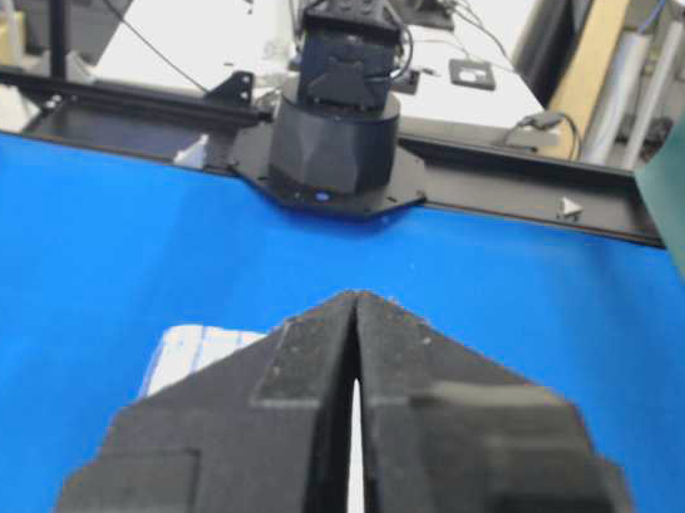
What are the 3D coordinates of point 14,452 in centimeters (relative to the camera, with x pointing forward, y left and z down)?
(48.1, 19.3, 11.5)

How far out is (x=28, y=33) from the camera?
273.8cm

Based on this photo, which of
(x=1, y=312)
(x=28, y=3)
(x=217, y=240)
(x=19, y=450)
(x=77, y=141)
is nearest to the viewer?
(x=19, y=450)

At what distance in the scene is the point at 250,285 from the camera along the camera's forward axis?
677mm

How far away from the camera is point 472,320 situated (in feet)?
2.238

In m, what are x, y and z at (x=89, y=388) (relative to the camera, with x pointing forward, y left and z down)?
(0.540, 0.167, 0.087)

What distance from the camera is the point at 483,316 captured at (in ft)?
2.260

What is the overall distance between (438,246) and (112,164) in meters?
0.340

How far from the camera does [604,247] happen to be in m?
0.838

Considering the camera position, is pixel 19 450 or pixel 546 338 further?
pixel 546 338

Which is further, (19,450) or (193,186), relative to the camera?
(193,186)

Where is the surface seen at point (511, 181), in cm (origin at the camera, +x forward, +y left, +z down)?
(96.7, -20.0, -8.9)

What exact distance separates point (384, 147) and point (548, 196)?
251 millimetres

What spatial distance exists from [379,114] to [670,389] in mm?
353

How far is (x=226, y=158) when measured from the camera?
89.3 cm

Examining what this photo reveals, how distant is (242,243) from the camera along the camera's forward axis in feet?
2.415

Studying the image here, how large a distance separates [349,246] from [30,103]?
1.569ft

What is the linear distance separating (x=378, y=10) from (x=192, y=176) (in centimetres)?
26.4

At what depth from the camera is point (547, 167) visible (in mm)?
987

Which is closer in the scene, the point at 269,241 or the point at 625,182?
the point at 269,241

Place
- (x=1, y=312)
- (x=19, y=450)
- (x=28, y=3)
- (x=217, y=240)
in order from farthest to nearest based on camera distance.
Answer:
(x=28, y=3), (x=217, y=240), (x=1, y=312), (x=19, y=450)

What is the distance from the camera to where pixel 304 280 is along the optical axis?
0.698 m

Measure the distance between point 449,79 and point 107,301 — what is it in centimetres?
82.2
